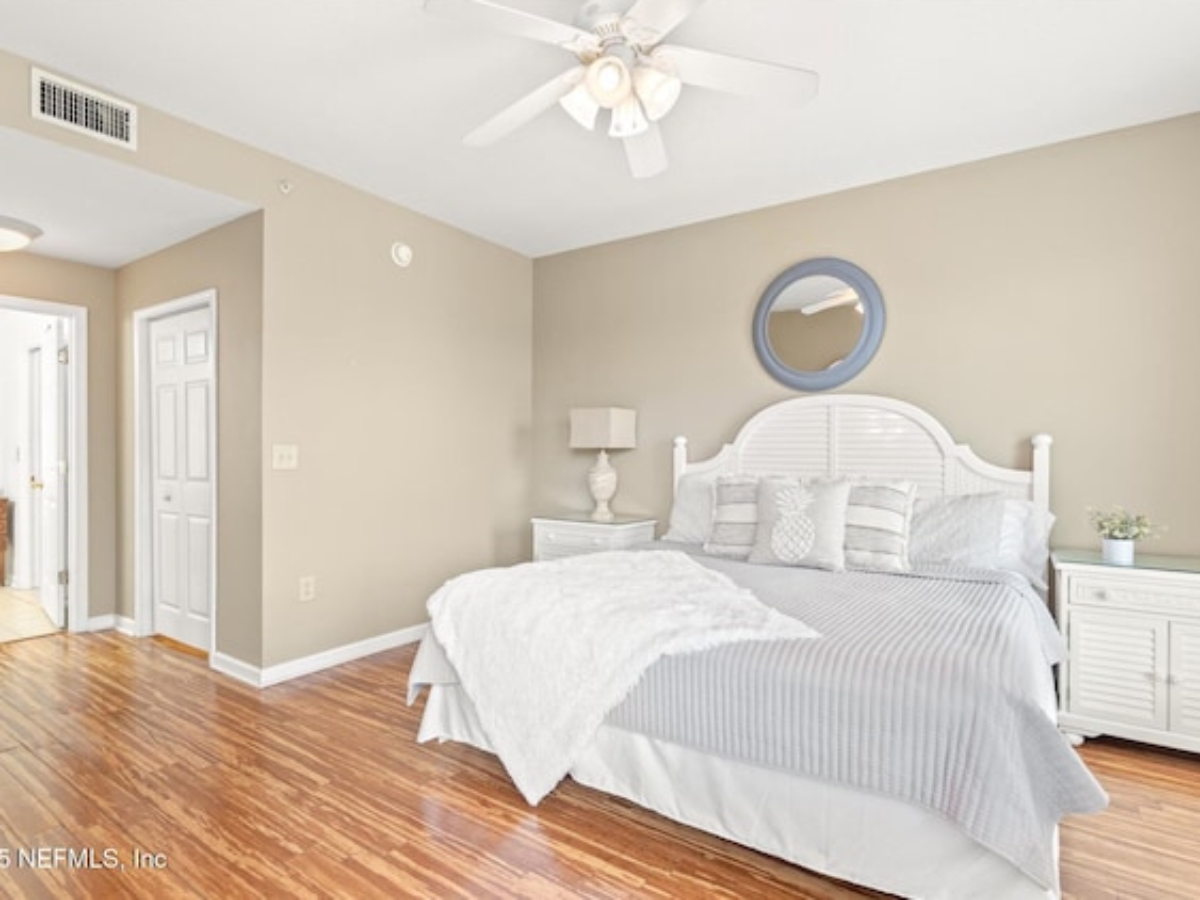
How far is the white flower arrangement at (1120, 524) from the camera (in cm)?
286.0
